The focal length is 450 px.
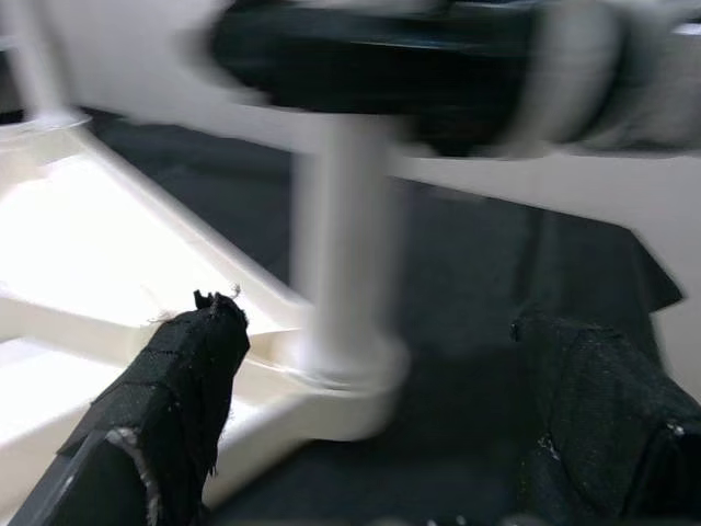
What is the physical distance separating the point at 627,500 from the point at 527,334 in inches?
1.55

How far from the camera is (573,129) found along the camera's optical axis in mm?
174

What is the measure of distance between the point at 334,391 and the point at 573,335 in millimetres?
149

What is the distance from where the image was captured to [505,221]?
0.475m

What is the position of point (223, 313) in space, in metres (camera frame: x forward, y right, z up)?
(0.095, -0.027, -0.011)

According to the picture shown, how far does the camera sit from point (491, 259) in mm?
409

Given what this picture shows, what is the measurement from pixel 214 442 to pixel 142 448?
0.024 metres

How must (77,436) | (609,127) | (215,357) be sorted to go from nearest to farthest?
(77,436) < (215,357) < (609,127)

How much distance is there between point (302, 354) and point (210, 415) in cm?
13.8

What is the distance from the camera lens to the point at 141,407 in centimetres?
6.3

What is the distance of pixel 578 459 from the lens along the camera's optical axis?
77mm

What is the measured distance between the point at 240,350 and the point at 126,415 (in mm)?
39

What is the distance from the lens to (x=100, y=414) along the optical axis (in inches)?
2.45

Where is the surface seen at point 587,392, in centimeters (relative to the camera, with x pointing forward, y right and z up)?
(7.6, 4.1, -2.3)

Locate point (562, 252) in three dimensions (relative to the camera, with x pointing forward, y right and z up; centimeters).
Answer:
(42.8, 20.3, 0.8)

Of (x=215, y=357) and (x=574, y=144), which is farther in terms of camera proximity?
(x=574, y=144)

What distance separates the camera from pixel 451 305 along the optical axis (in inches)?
13.72

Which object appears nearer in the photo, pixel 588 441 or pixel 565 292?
pixel 588 441

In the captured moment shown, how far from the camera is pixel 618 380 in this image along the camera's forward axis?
0.228 feet

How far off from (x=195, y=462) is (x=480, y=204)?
1.577 ft

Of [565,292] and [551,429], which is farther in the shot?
[565,292]

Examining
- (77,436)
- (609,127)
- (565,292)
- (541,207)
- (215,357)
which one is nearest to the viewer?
(77,436)

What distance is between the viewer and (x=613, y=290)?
38.0cm
